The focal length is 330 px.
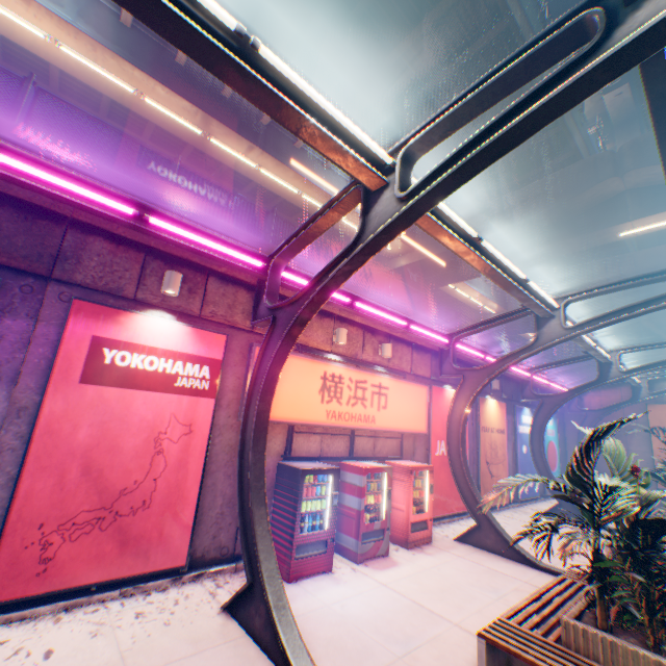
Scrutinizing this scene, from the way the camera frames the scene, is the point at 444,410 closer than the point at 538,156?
Yes

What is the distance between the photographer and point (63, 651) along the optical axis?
13.4 ft

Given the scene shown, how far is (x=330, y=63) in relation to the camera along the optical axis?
10508 millimetres

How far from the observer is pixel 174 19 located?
2971 millimetres

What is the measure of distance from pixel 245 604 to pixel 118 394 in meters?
3.86

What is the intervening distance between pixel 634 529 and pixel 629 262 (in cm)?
2348

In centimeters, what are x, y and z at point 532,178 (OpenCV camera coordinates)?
(986, -765, 1648)

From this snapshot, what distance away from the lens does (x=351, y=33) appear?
1036 cm

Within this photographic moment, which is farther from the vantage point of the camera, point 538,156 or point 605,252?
point 605,252

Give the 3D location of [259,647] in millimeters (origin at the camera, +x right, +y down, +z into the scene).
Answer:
(-991, 4250, 4496)

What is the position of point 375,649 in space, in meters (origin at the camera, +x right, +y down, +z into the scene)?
(0.59, 4.45, 4.68)

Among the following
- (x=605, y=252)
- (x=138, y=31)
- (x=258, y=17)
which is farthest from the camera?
(x=605, y=252)

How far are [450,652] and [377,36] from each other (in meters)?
15.8

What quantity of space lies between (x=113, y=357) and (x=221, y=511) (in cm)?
363

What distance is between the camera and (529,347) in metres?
9.48

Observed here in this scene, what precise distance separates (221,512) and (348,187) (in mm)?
6571

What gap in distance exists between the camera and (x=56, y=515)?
4949 mm

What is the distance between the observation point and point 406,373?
1126 centimetres

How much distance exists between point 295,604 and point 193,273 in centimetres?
634

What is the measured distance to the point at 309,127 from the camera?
395cm

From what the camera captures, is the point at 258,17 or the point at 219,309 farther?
the point at 258,17

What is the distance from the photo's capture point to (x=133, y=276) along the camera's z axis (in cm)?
612

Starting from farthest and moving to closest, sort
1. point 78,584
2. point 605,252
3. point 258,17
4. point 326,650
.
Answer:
point 605,252
point 258,17
point 78,584
point 326,650
